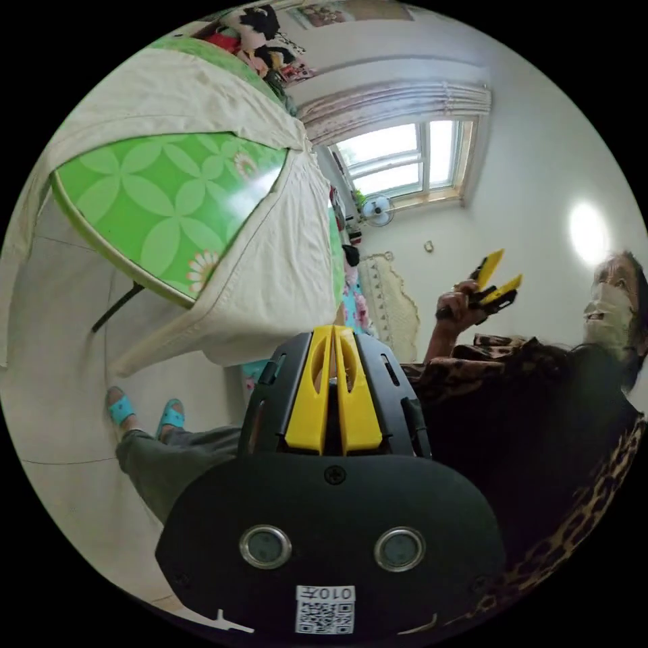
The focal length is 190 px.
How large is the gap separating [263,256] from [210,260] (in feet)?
0.27

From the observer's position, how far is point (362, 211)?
2.71 m

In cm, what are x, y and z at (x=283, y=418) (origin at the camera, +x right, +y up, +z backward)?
(-1.7, -3.4, -6.8)

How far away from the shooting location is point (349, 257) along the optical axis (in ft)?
7.75

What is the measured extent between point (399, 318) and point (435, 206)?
253.1 centimetres

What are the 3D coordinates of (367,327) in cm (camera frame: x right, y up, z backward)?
(65.6, 5.7, -296.2)

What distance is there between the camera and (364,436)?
63 mm

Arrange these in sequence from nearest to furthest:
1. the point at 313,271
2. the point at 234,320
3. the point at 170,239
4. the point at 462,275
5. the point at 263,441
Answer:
the point at 263,441, the point at 170,239, the point at 234,320, the point at 313,271, the point at 462,275

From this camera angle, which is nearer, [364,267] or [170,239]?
[170,239]

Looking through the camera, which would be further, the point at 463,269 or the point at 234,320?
the point at 463,269

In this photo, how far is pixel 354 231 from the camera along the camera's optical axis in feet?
11.41

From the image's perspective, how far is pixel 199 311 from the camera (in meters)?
0.14

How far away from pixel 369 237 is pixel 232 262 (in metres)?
3.86

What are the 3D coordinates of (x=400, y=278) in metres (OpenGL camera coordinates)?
(1.346, 0.943, -3.200)

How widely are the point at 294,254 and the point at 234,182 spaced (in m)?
0.15

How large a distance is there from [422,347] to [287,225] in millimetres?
3287

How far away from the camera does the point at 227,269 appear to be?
16.8 cm

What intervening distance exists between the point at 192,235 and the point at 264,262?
0.335 feet

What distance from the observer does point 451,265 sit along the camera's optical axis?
2922 mm

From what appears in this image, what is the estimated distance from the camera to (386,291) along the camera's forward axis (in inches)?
128.25

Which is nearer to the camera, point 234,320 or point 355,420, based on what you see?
point 355,420

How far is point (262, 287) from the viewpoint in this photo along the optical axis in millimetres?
218

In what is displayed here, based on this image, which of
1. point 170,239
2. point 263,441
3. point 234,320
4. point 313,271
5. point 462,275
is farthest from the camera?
point 462,275
